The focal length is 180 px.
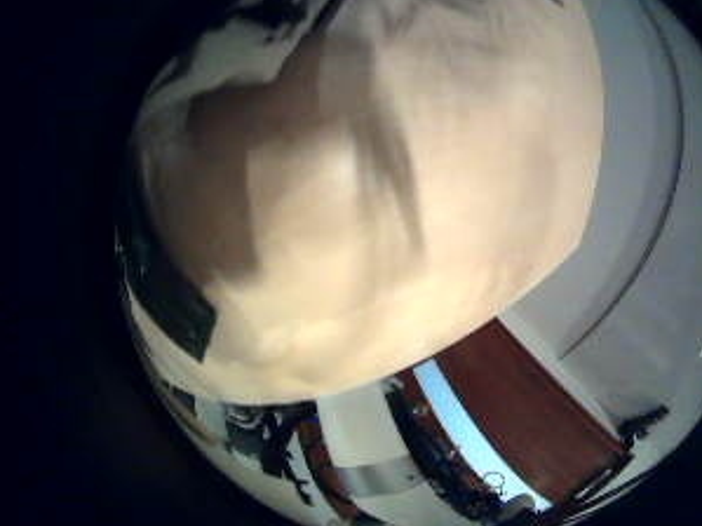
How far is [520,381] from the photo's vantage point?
27.72 inches

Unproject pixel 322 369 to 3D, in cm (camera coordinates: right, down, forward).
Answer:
(-2.8, 8.1, 13.5)

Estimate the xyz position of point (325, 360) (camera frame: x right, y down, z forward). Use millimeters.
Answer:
(-23, 68, 126)

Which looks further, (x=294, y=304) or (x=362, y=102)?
(x=294, y=304)

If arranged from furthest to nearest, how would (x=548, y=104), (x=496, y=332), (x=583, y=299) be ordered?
(x=496, y=332)
(x=583, y=299)
(x=548, y=104)

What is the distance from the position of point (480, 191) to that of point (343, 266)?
74 millimetres

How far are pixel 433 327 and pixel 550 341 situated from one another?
4.366ft

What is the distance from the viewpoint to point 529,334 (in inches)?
30.69

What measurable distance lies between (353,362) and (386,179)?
0.129 m

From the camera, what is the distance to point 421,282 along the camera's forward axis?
9.3cm

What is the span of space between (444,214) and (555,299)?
1.085 meters

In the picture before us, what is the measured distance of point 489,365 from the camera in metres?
0.924

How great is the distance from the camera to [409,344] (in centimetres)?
12.9

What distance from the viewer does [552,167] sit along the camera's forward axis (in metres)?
0.050

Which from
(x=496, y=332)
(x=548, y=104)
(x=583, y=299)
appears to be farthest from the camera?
(x=496, y=332)

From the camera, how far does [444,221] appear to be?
0.072 m

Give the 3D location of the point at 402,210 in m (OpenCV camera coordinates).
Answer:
(0.020, -0.022, 0.068)

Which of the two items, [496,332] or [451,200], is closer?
[451,200]

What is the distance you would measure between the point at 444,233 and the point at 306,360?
0.124 m

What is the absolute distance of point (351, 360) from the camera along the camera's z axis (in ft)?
0.428

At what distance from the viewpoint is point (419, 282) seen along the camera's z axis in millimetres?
93

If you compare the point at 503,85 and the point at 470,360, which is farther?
the point at 470,360

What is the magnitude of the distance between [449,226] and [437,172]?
28 millimetres
